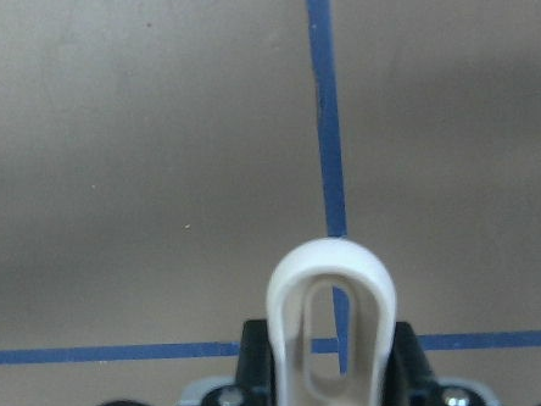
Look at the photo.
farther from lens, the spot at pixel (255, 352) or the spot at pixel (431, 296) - The spot at pixel (431, 296).
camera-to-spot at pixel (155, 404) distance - 321 millimetres.
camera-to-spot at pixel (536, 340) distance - 285 millimetres.
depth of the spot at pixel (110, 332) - 309 millimetres.
